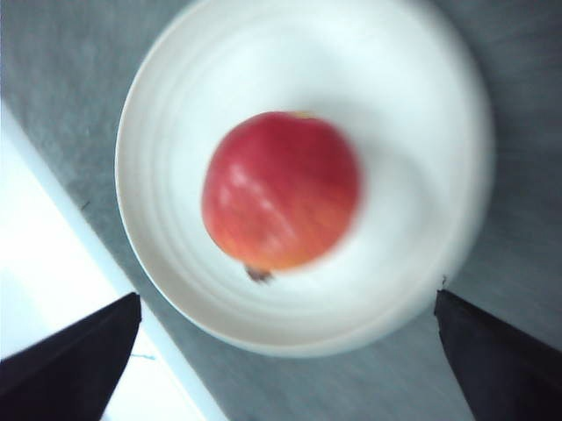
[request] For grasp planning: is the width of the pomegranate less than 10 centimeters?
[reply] Yes.
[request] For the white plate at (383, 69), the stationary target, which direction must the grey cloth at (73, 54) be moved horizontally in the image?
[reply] Right.
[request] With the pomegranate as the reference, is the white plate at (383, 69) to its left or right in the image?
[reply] Right.
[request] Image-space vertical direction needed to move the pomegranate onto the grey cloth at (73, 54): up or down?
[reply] Up.
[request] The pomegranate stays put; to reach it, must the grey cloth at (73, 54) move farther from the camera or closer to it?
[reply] Closer.
